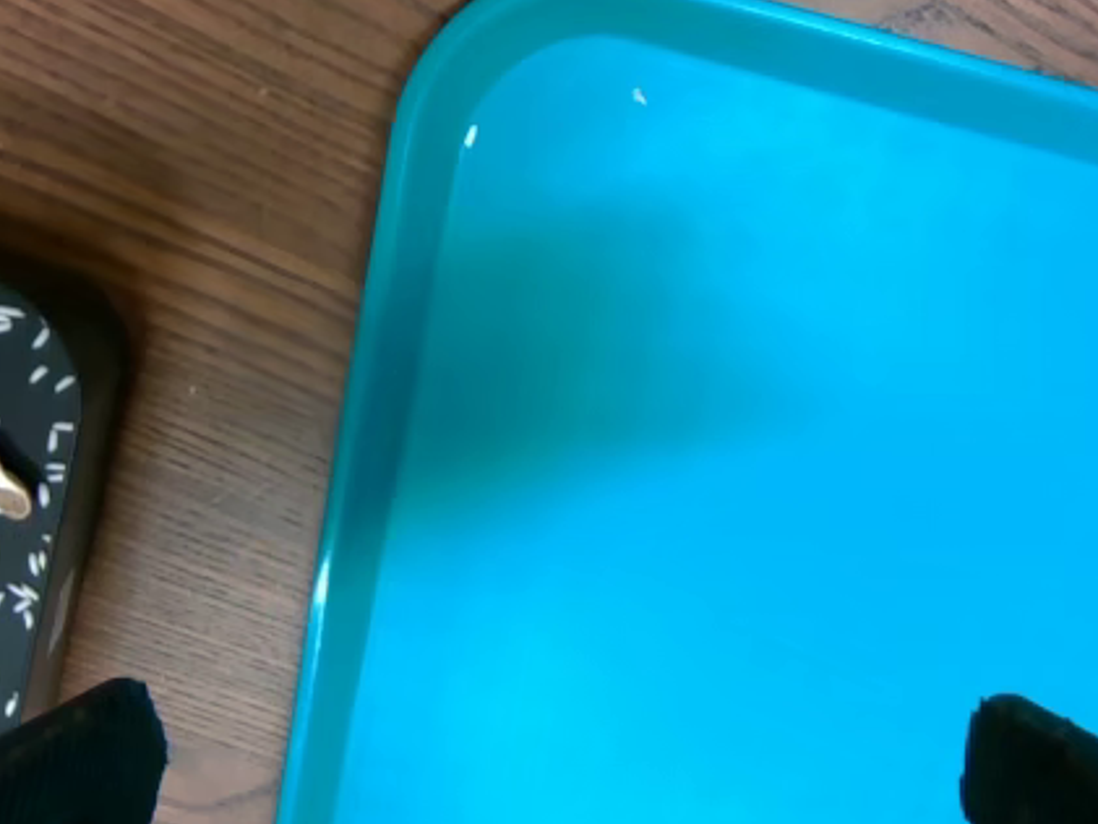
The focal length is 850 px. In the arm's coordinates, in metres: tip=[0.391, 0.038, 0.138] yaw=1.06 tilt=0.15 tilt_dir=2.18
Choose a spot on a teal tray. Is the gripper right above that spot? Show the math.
Teal tray: at (872, 421)
Spot straight below the gripper: (528, 387)
Error right in the image ≈ 0.097 m
Error up in the image ≈ -0.010 m
Image right, in the arm's axes = (cos(yaw), sin(yaw)) = (cos(1.06), sin(1.06)) = (0.489, 0.872)
Image up, in the arm's axes = (-sin(yaw), cos(yaw)) = (-0.872, 0.489)
Move = error right × image right + error up × image up = 0.097 × (0.489, 0.872) + (-0.010) × (-0.872, 0.489) = (0.056, 0.080) m
Goal = tip + move = (0.391, 0.038) + (0.056, 0.080) = (0.447, 0.118) m
Length of the move = √(0.056² + 0.080²) = 0.098 m
Lined up (within 0.02 m)? 0.098 ≥ 0.02, so no
